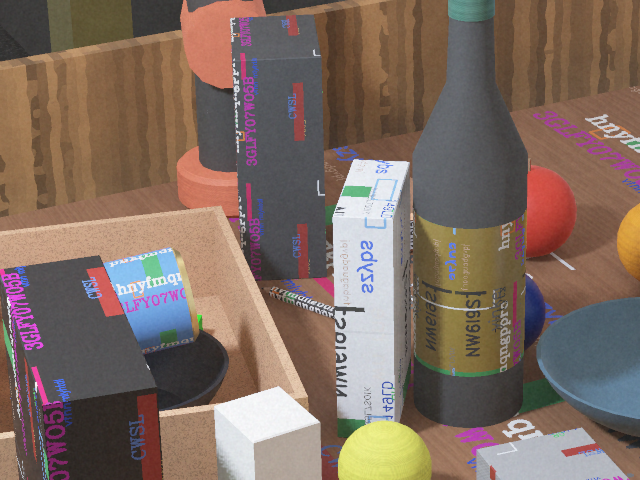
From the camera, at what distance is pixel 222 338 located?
4.951 feet

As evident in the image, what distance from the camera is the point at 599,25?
1.986 meters

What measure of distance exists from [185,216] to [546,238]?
0.284m

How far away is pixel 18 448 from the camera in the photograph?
1175mm

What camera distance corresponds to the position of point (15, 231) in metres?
1.516

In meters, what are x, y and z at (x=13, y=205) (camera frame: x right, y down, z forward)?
(-0.269, -0.030, 1.789)

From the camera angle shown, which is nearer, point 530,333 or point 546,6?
point 530,333

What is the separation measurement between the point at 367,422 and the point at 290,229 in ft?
0.824

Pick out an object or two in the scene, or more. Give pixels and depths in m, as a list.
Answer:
- bottle [469,238]: 1.329 m

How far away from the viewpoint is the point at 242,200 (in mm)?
1568

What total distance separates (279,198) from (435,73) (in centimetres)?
40.3

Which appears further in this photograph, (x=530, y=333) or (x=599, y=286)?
(x=599, y=286)

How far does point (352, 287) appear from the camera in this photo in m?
1.332

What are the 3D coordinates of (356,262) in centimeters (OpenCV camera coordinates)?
(2.4, 1.5, 132.3)

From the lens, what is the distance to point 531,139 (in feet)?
6.046

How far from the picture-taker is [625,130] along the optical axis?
1.857 meters

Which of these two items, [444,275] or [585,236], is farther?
[585,236]

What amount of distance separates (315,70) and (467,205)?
252 mm
